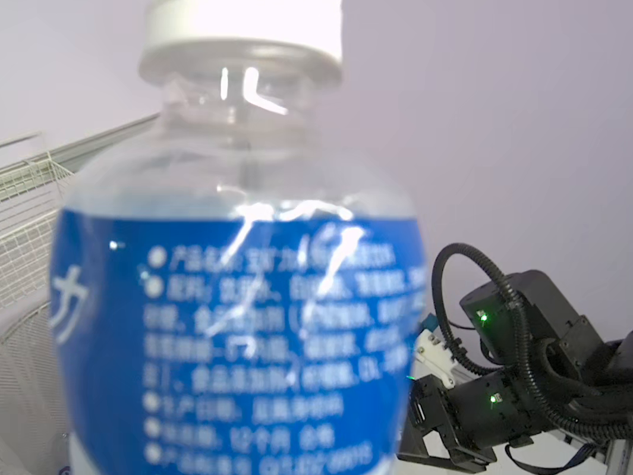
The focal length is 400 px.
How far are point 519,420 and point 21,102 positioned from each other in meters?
0.666

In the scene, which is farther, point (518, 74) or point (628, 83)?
point (518, 74)

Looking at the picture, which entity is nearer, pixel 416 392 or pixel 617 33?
pixel 416 392

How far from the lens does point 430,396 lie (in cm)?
41.7

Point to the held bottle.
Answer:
(236, 362)

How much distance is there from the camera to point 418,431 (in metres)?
0.404

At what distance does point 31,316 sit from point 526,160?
27.25 inches

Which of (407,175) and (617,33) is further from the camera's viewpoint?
(407,175)

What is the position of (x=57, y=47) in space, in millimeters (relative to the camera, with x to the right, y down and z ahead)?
(-364, -254, 505)

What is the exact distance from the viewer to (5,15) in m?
0.441

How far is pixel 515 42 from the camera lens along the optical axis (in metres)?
0.598

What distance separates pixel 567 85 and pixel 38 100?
27.32 inches

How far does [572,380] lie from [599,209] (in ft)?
1.114

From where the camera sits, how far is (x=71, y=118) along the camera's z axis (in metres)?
0.549

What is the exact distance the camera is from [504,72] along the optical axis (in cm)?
61.9

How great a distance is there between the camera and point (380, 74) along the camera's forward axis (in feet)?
2.306

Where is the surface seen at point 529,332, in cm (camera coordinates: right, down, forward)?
(16.9, 7.5, 38.7)

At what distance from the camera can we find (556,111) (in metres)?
0.609
